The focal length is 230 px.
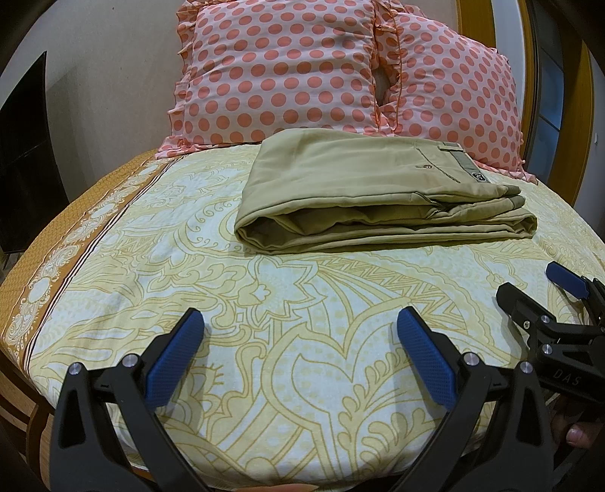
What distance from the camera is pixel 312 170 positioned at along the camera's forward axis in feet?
0.763

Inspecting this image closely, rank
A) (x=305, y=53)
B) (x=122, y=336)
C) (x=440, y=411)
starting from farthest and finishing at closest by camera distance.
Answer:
1. (x=305, y=53)
2. (x=122, y=336)
3. (x=440, y=411)

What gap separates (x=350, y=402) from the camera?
0.269 feet

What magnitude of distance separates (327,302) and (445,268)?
92 mm

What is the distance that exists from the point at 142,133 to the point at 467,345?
790mm

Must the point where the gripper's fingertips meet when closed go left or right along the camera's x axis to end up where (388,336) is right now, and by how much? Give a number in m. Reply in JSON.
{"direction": "right", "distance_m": 0.045}

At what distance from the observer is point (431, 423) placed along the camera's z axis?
6.8 centimetres

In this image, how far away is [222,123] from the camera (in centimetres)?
39.0

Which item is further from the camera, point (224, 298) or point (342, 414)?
point (224, 298)

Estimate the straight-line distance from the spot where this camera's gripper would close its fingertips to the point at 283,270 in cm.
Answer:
2.9

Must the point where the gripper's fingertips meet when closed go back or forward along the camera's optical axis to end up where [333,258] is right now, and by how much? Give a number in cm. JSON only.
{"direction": "forward", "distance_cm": 2.3}

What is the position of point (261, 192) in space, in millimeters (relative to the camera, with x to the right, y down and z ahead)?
(-31, -42, 168)

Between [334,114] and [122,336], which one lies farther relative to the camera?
[334,114]

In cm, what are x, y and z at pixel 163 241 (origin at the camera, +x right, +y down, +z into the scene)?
(-11.5, -0.6, 16.7)

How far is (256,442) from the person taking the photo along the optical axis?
0.068 meters

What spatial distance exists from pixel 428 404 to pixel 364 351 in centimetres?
4.3

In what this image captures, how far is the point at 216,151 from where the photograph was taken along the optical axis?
1.220ft

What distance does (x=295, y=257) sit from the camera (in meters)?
0.154

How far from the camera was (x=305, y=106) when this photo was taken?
0.378 m

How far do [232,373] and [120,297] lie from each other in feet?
0.321

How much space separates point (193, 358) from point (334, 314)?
77mm

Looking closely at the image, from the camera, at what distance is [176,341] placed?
80 mm

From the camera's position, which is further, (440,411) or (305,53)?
(305,53)

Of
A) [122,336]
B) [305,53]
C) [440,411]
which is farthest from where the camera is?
[305,53]

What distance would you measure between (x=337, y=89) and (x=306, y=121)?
0.094 metres

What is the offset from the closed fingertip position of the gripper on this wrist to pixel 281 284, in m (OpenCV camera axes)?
(-0.012, -0.014, 0.005)

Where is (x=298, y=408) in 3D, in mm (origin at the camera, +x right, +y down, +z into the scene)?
(-1, 67, 81)
